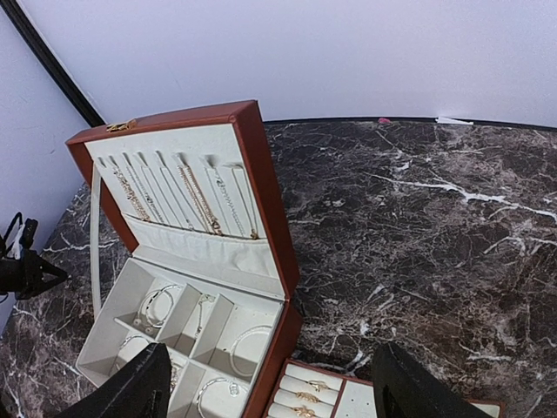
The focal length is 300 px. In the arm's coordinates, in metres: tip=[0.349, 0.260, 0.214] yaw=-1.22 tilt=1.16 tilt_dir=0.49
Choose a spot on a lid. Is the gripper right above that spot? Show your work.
Lid: pixel (190, 192)
Where the gripper would land: (335, 392)
Offset right in the image: about -0.090 m
Offset up in the image: about 0.152 m
Image right, in the arm's axes = (cos(yaw), sin(yaw)) = (cos(-1.22), sin(-1.22)) = (0.344, -0.939)
Image up, in the arm's axes = (-sin(yaw), cos(yaw)) = (0.939, 0.344)
Move = offset right * image right + offset up * image up = -0.090 * (0.344, -0.939) + 0.152 * (0.939, 0.344) = (0.112, 0.137) m
New position = tip + move = (0.349, 0.260) + (0.112, 0.137) = (0.461, 0.397) m
Length of the move = sqrt(0.112^2 + 0.137^2) = 0.177 m
Lined up (within 0.02 m)? 0.177 >= 0.02, so no
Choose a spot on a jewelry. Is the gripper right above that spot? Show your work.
Jewelry: pixel (258, 330)
Where the gripper would land: (335, 392)
Offset right in the image: about -0.080 m
Offset up in the image: about 0.075 m
Image right, in the arm's axes = (cos(yaw), sin(yaw)) = (cos(-1.22), sin(-1.22)) = (0.344, -0.939)
Image up, in the arm's axes = (-sin(yaw), cos(yaw)) = (0.939, 0.344)
Move = offset right * image right + offset up * image up = -0.080 * (0.344, -0.939) + 0.075 * (0.939, 0.344) = (0.043, 0.101) m
New position = tip + move = (0.349, 0.260) + (0.043, 0.101) = (0.392, 0.361) m
Length of the move = sqrt(0.043^2 + 0.101^2) = 0.110 m
Lined up (within 0.02 m)? 0.110 >= 0.02, so no
